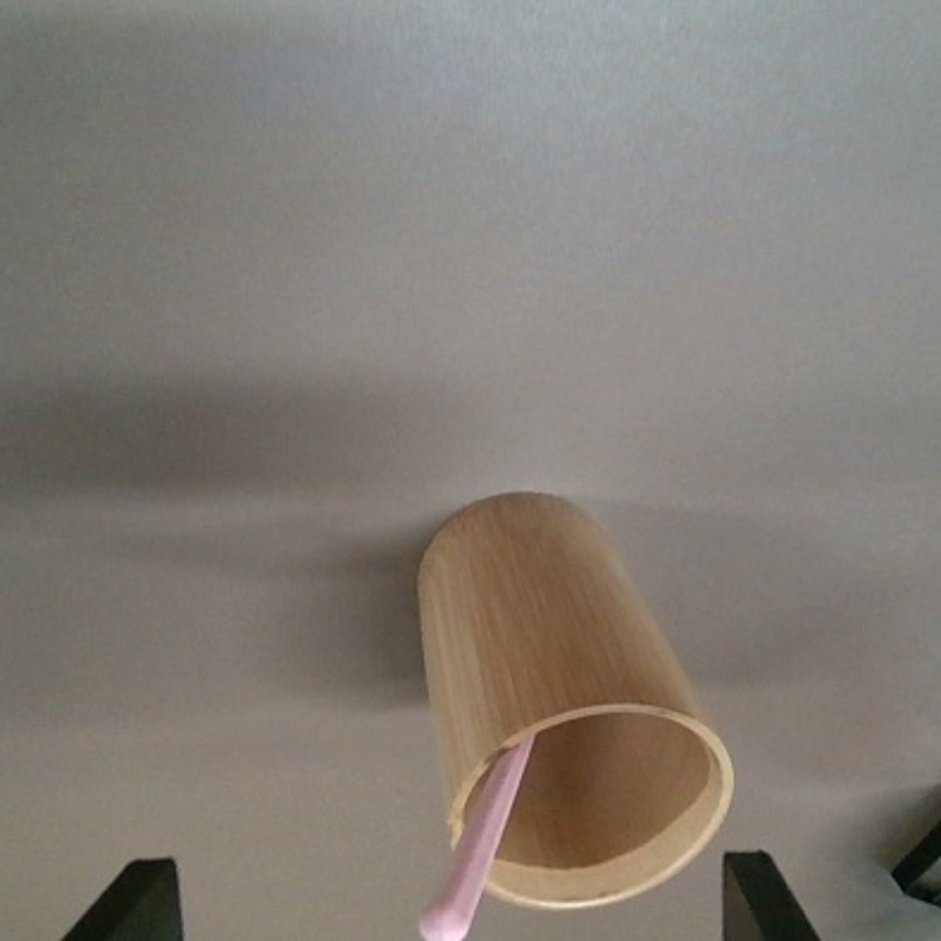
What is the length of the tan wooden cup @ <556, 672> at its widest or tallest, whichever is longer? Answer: 14 centimetres.
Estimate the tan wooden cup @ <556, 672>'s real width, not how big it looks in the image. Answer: 8 centimetres.
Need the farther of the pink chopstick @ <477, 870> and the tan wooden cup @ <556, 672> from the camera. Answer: The tan wooden cup.
